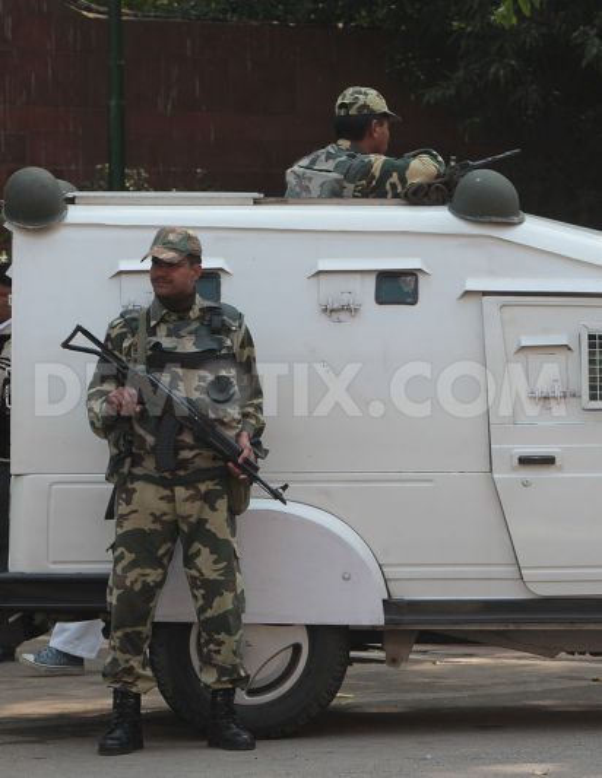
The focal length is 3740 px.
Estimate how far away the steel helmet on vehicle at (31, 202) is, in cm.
1464.1
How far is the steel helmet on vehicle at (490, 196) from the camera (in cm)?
1482.8
